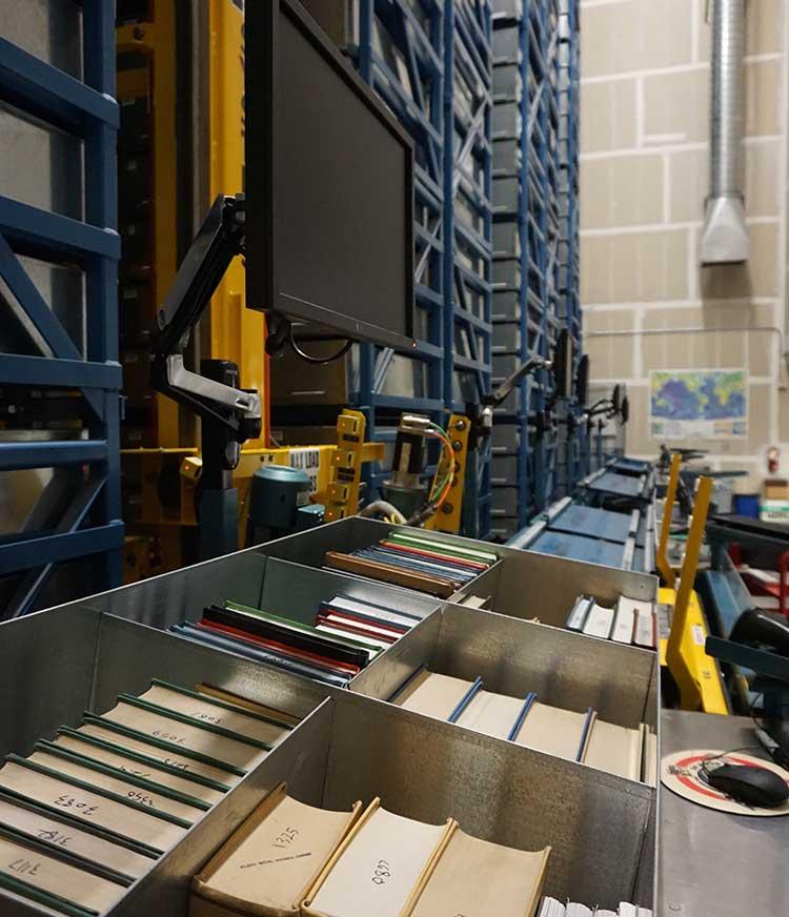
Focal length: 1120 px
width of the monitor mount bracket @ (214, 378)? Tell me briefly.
Just about 0.10 meters.

